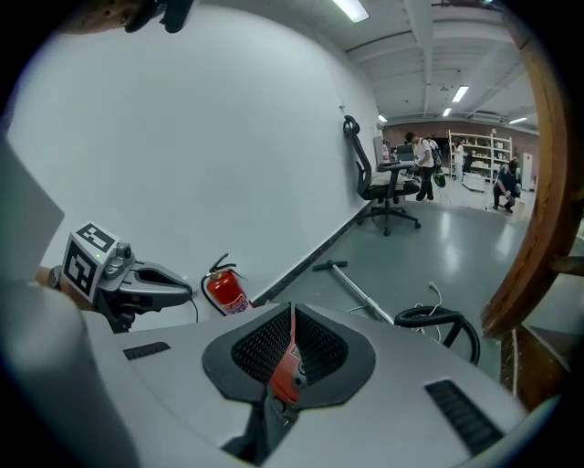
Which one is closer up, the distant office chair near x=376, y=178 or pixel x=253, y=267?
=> pixel x=253, y=267
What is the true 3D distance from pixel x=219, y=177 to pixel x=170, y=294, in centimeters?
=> ~55.7 centimeters
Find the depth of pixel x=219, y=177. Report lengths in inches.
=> ~21.8 inches
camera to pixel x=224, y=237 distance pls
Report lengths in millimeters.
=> ~620 millimeters
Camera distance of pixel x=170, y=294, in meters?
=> ~0.144 meters
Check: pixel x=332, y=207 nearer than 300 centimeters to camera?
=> yes
